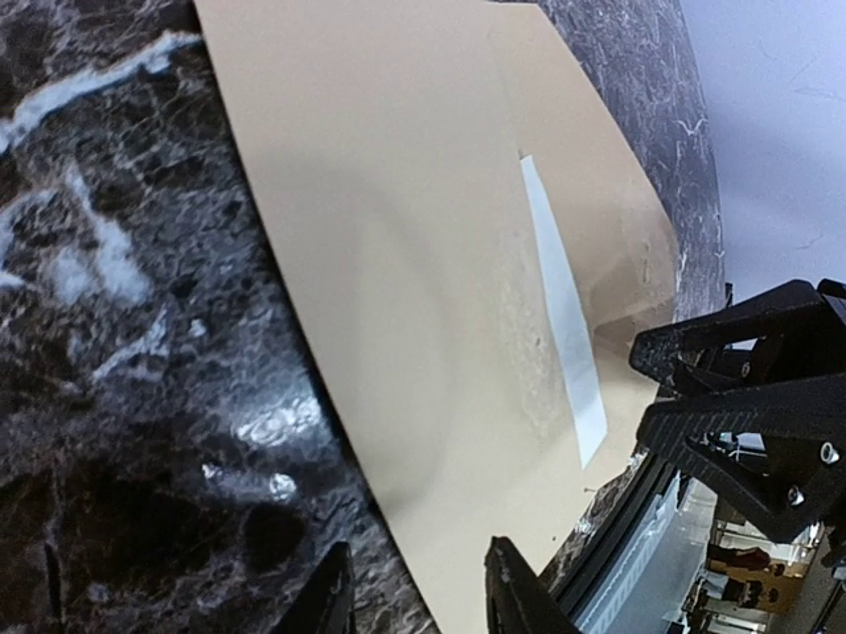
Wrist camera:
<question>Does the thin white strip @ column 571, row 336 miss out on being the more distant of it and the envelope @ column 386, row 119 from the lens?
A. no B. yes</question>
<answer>A</answer>
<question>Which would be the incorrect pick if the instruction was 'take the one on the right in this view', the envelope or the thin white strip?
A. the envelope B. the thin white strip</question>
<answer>A</answer>
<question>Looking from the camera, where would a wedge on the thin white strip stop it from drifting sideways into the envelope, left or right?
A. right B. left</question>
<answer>B</answer>
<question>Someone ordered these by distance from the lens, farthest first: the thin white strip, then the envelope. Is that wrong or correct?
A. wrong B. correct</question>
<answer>B</answer>
